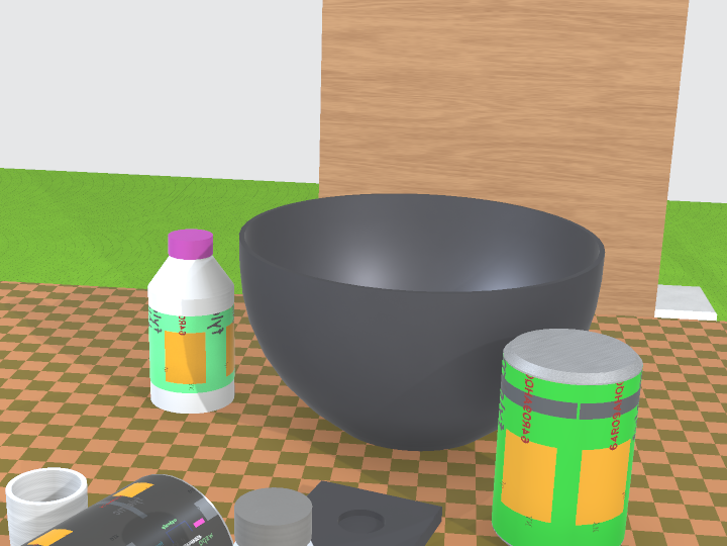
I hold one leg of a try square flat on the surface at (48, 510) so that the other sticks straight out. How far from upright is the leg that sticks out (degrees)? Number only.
89
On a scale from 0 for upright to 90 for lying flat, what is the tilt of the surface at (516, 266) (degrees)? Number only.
13
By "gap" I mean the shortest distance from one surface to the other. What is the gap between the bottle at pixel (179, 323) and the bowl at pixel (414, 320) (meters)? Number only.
0.013
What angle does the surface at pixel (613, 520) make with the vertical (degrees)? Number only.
0
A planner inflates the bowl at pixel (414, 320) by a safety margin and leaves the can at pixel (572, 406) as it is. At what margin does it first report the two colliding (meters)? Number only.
0.015
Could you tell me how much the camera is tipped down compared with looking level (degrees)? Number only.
17
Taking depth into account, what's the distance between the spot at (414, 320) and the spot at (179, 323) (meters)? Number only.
0.193
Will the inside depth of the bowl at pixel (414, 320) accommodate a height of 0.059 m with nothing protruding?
yep
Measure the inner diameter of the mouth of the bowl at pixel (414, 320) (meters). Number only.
0.230
